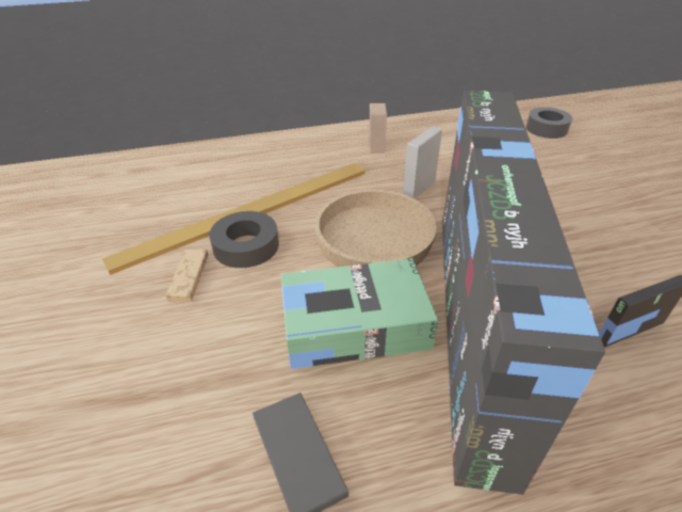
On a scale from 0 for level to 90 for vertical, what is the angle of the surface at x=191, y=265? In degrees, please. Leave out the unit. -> 0
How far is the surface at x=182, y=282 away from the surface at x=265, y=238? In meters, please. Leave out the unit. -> 0.081
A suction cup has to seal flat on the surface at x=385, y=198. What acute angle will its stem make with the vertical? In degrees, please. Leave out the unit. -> 83
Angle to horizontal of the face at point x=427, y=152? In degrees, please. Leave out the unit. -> 90
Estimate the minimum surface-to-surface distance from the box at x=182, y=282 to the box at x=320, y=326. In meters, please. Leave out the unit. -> 0.078
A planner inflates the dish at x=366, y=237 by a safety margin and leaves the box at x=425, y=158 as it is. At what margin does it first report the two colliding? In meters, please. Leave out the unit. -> 0.018
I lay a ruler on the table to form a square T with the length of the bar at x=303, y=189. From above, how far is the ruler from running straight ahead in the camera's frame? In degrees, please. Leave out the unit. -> 36
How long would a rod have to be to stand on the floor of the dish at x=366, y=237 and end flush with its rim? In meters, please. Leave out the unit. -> 0.016
